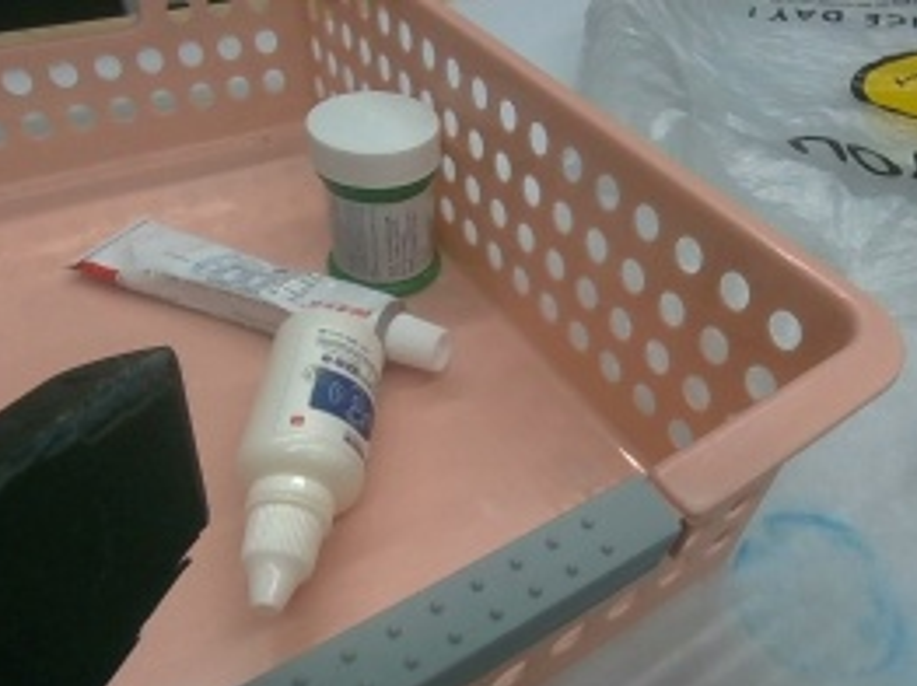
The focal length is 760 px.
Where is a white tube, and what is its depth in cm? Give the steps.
Location: (155, 260)
Endpoints: (257, 326), (275, 269)
Span in pixels = √((275 - 257)² + (326 - 269)²) = 60 px
True span ≈ 1.9 cm
Distance = focal length · true span / span in pixels = 760 · 1.9 / 60 = 24.1 cm
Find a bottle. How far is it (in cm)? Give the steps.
Location: (306, 446)
Endpoints: (243, 450), (360, 472)
Span in pixels = √((360 - 243)² + (472 - 450)²) = 119 px
True span ≈ 2.8 cm
Distance = focal length · true span / span in pixels = 760 · 2.8 / 119 = 17.9 cm
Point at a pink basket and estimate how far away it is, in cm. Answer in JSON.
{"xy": [670, 348], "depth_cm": 19.1}
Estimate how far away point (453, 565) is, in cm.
19.3
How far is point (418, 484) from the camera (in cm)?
20.9
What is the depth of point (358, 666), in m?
0.089
